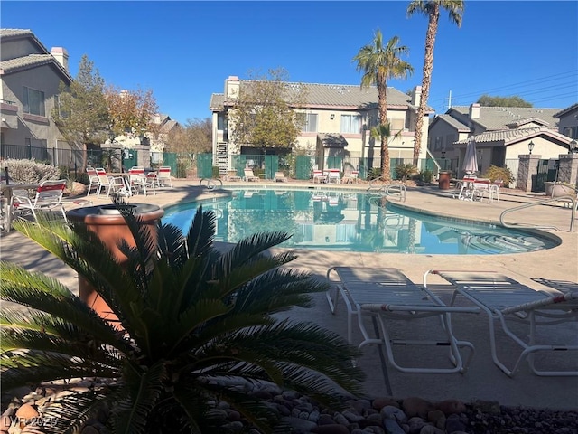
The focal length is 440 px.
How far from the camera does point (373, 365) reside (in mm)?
3582

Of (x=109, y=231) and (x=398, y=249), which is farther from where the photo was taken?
(x=398, y=249)

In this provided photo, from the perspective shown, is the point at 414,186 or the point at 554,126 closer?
the point at 414,186

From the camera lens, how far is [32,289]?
2.35 meters

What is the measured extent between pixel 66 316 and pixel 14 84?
25185 mm

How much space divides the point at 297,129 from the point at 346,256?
26.1m

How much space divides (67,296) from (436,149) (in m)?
46.5

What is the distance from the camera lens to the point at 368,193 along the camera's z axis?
23562 mm

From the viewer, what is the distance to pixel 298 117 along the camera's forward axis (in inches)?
1289

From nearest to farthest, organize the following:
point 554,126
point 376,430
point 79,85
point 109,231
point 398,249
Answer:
point 376,430
point 109,231
point 398,249
point 79,85
point 554,126

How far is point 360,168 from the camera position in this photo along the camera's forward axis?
33594 mm

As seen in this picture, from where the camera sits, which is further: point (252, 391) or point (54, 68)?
point (54, 68)

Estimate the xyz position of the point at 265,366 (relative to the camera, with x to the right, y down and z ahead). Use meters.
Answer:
(-0.11, 0.68, 2.03)

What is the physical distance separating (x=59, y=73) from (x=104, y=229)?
1060 inches

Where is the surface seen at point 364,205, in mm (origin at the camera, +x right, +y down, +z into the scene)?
(3205, -480, 18812)

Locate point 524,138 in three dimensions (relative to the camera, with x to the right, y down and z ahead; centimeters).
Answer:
(1488, -494, 2800)

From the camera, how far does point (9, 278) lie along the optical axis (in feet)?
7.92

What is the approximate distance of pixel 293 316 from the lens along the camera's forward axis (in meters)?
4.60

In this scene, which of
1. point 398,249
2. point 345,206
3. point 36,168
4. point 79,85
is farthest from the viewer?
point 79,85

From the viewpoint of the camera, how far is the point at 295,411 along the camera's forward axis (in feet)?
9.59

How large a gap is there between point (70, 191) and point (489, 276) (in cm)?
1464

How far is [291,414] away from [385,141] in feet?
91.7

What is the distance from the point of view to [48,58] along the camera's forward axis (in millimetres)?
24797
